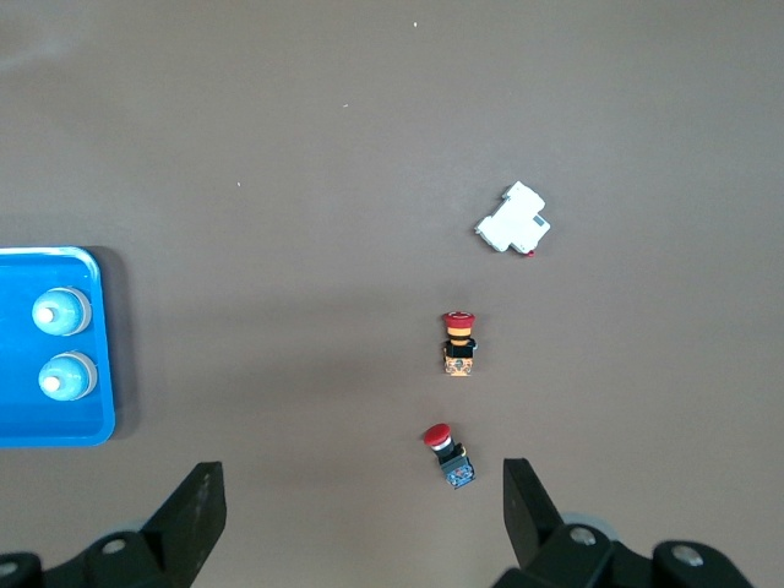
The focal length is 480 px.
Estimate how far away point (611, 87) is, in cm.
57.0
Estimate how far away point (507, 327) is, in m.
0.612
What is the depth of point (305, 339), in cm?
62.6
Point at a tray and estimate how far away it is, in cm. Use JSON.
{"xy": [33, 419], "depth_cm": 65.3}
